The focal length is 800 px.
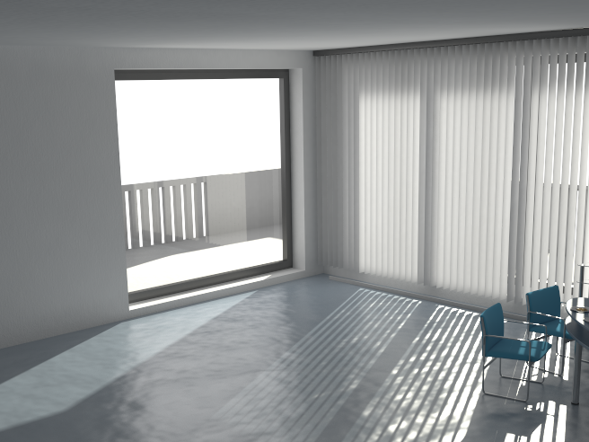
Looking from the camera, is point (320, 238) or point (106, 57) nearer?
point (106, 57)

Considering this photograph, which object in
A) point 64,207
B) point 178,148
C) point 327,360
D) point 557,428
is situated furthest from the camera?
point 178,148

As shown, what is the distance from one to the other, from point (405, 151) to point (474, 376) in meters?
3.77

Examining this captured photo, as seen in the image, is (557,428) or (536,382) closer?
(557,428)

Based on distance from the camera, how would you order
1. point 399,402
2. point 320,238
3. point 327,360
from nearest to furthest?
1. point 399,402
2. point 327,360
3. point 320,238

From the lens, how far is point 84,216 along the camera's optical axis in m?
9.03

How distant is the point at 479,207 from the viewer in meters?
9.74

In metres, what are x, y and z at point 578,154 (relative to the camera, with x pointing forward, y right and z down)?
(8.77, 3.04, -0.71)

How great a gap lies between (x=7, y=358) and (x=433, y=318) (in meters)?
4.81

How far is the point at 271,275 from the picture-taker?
11.3m

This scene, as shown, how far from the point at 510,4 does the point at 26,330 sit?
5990mm

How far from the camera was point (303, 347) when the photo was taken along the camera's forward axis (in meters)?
8.39

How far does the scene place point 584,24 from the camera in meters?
8.01

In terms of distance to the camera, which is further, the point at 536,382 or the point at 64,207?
the point at 64,207

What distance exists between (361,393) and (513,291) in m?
3.21

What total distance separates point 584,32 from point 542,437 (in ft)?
14.4

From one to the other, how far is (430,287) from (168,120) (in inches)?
157

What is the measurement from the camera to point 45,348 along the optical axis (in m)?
8.46

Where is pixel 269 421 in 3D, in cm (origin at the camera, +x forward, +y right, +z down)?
(647, -20, 165)

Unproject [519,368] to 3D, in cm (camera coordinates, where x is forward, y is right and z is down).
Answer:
(766, 214, 141)

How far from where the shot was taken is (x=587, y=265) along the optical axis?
819 centimetres

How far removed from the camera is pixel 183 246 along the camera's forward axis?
10.4m

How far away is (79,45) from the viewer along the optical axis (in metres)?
8.53
